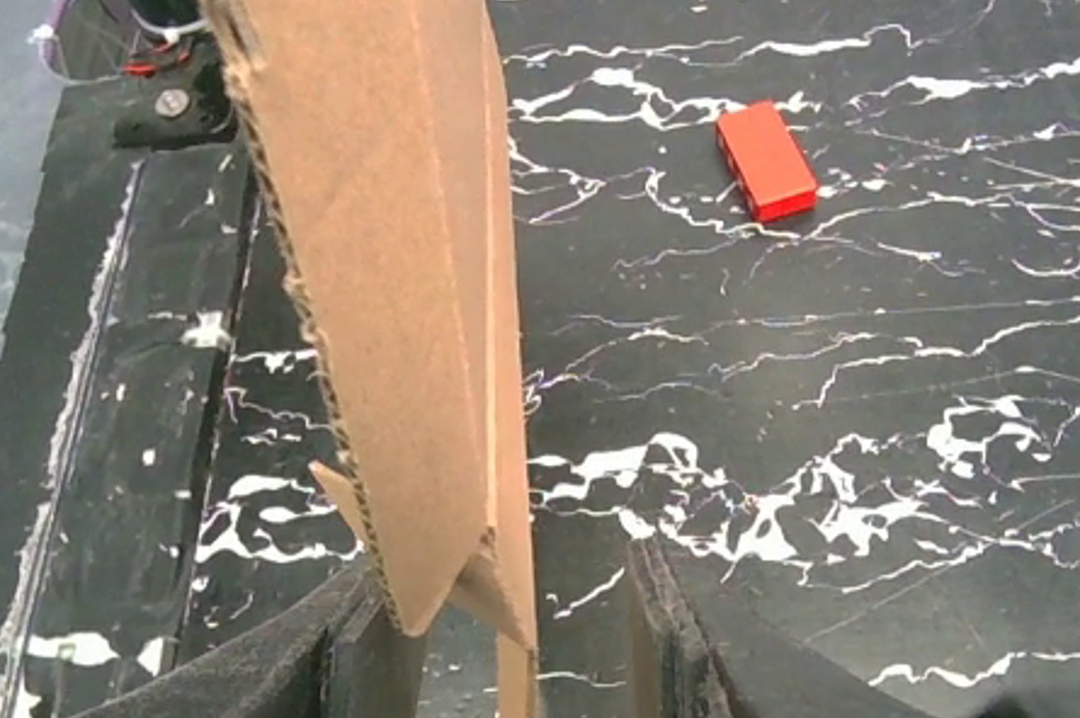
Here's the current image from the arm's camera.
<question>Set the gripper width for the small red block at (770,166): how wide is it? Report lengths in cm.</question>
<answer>3.2 centimetres</answer>
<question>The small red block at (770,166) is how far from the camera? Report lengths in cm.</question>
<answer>43.6 centimetres</answer>
